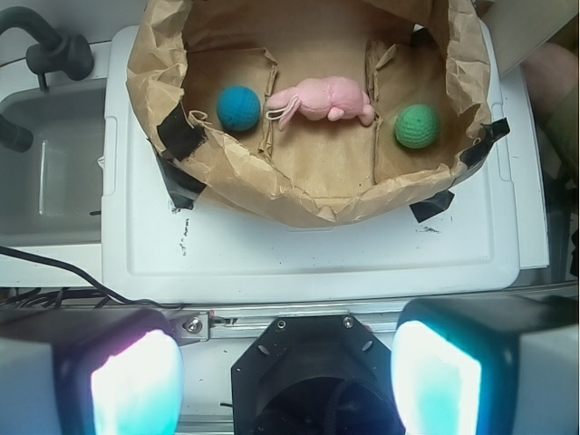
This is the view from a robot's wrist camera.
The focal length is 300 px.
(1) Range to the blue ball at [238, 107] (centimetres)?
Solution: Approximately 26.9 cm.
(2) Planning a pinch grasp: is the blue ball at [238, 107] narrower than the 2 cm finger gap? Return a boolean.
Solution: False
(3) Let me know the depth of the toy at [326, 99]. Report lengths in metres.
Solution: About 0.264 m from the camera.
